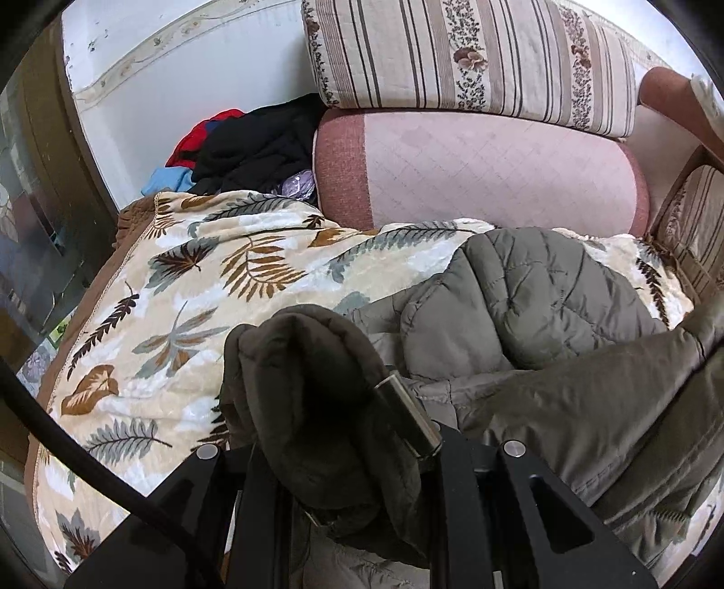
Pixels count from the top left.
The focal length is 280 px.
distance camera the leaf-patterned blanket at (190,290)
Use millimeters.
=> around 393 millimeters
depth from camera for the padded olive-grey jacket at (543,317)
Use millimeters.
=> around 173 millimeters
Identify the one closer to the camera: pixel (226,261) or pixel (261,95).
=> pixel (226,261)
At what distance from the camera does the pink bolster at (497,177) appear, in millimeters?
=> around 412 millimeters
